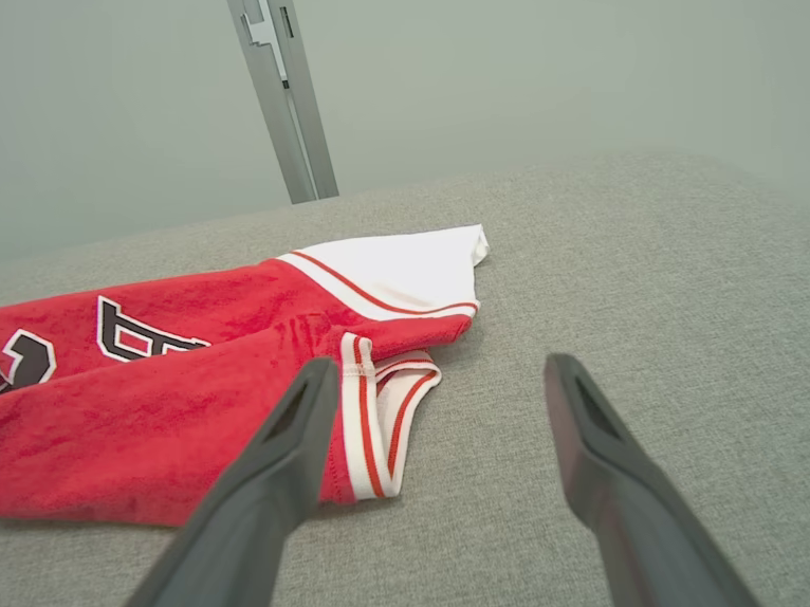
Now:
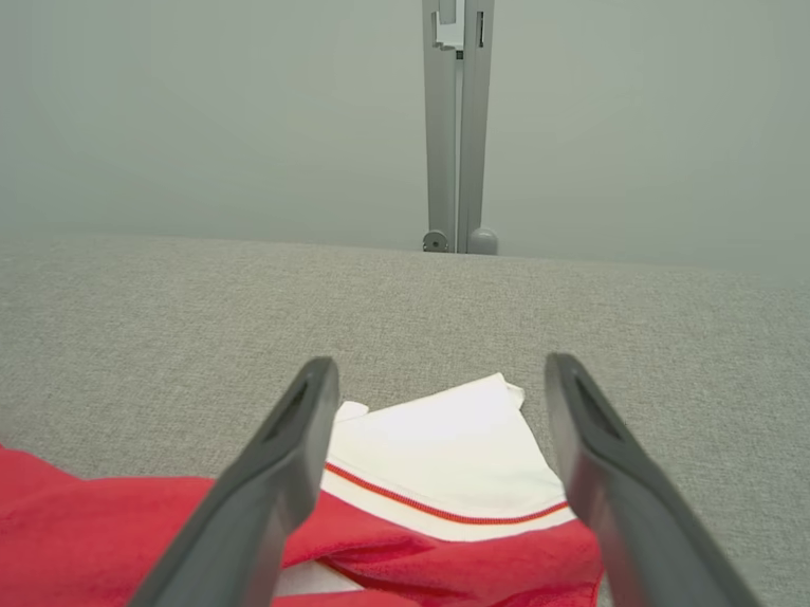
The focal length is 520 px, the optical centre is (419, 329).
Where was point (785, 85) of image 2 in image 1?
[545, 18]
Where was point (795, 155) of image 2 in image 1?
[572, 74]
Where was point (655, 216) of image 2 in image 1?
[481, 152]
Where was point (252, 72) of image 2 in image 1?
[90, 101]
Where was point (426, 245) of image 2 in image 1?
hidden
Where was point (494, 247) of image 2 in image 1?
hidden
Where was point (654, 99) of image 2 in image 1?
[447, 52]
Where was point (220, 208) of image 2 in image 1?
[91, 240]
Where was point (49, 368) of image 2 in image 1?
out of view
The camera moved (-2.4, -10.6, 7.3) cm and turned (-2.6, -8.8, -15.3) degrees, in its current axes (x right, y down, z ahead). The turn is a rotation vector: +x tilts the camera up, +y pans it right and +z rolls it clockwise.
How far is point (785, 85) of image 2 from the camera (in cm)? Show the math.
In image 1: (545, 18)
Lens distortion: too large to triangulate
Depth ≈ 55.5 cm
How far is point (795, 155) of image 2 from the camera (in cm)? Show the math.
In image 1: (572, 74)
Lens distortion: too large to triangulate
Depth ≈ 59.7 cm
